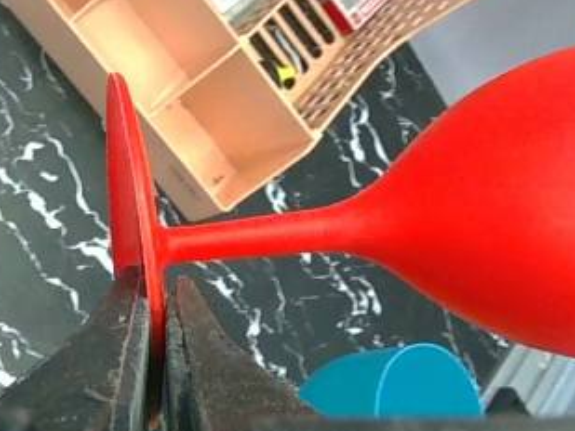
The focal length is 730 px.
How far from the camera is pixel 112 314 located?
0.113 meters

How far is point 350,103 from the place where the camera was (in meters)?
0.658

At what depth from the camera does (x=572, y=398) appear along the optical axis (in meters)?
0.782

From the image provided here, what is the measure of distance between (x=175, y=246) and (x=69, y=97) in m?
0.359

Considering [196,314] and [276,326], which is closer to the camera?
[196,314]

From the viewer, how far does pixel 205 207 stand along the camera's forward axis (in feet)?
1.645

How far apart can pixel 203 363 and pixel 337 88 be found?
0.481 metres

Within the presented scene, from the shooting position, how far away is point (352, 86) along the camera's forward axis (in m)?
0.530

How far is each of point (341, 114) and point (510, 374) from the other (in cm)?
29.7

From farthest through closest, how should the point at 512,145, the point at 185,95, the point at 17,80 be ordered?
1. the point at 185,95
2. the point at 17,80
3. the point at 512,145

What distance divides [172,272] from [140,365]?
16.34 inches

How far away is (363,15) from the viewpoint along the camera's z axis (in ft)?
2.172

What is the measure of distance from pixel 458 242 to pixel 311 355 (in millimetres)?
425

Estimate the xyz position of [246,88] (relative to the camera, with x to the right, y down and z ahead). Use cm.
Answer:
(-2.8, -8.6, 49.2)

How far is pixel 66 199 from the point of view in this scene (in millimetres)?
464

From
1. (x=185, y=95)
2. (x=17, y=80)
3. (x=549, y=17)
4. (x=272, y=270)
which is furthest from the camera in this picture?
(x=549, y=17)

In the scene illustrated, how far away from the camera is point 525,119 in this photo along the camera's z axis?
164 millimetres

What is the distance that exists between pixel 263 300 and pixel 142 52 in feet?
0.665

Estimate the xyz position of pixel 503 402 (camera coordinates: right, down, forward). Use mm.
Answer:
(194, 171, 710)

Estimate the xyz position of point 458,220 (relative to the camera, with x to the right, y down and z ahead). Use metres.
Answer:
(0.035, 0.001, 0.162)

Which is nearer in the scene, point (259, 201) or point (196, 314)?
point (196, 314)

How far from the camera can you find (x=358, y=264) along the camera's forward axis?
2.051 feet

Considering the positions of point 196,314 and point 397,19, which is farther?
point 397,19
